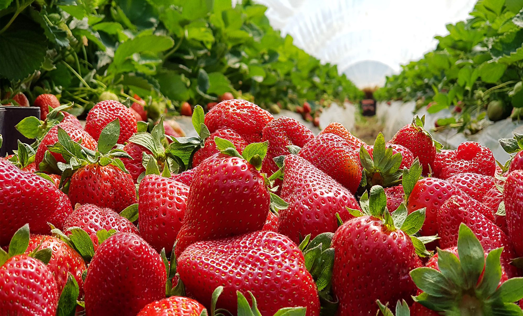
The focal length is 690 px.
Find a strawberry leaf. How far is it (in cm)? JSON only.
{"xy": [108, 136], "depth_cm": 34.0}
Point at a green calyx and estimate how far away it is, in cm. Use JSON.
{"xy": [396, 218], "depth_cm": 26.3}
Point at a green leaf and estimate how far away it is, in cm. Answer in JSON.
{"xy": [470, 254], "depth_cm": 23.0}
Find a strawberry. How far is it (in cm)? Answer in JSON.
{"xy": [225, 196], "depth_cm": 26.0}
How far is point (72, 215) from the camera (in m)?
0.299
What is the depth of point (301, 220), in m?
0.276
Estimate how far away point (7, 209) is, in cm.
27.1
